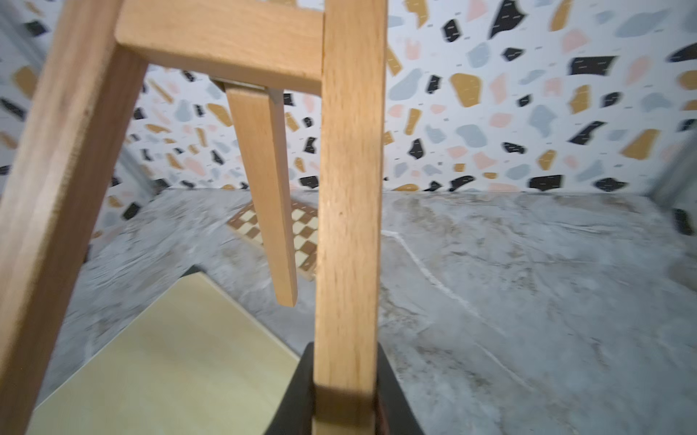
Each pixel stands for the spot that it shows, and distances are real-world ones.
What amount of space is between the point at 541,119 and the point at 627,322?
11.55 inches

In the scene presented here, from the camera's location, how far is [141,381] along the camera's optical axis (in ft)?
1.167

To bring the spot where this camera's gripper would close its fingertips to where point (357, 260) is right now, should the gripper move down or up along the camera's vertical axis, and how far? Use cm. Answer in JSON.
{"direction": "up", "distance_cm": 3.9}

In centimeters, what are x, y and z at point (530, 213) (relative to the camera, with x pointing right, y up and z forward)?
(33.5, 0.4, 43.6)

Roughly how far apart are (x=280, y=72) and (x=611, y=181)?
2.047ft

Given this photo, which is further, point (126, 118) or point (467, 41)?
point (467, 41)

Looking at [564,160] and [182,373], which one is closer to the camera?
[182,373]

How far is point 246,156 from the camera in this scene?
4.74 inches

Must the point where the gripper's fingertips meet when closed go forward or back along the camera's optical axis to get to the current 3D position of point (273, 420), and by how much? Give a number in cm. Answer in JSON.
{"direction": "back", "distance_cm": 3.3}

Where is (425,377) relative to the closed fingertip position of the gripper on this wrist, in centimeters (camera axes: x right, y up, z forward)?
(10.0, -13.4, 20.4)

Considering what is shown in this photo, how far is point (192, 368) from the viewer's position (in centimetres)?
35.5

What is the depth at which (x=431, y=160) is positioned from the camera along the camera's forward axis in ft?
1.657

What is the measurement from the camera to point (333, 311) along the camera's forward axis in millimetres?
70

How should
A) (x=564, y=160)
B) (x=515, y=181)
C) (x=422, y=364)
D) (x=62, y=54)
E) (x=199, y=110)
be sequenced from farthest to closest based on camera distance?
(x=199, y=110) → (x=515, y=181) → (x=564, y=160) → (x=422, y=364) → (x=62, y=54)

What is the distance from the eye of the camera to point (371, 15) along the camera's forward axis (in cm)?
7.3

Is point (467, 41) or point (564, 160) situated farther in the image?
point (564, 160)

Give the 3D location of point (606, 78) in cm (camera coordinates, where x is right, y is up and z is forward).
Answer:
(38.1, 18.6, 35.4)

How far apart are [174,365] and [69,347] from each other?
0.743ft

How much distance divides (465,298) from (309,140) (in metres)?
0.413

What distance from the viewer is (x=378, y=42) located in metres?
0.073

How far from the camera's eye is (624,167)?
0.423 metres

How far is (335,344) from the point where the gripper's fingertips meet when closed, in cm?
3.1

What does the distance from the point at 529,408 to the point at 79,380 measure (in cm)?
61.7

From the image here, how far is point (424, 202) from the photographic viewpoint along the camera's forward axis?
1.641 feet

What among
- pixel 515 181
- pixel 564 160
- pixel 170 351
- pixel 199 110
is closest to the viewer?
pixel 170 351

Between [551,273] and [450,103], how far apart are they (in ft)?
0.968

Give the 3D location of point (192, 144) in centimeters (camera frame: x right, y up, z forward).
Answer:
(-38.6, 17.1, 62.4)
